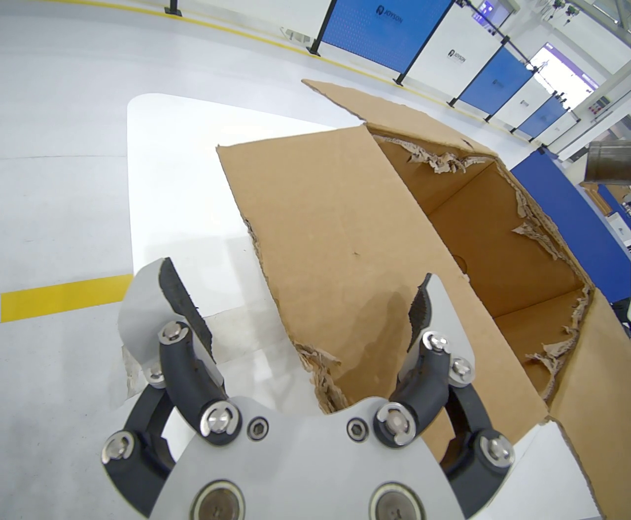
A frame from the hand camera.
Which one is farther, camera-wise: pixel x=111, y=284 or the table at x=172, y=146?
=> pixel x=111, y=284
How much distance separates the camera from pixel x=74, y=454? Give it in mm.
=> 560
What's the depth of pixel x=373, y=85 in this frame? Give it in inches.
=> 110
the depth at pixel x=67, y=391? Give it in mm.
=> 620
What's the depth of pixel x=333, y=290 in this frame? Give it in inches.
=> 5
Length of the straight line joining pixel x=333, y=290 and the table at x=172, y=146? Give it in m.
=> 0.31
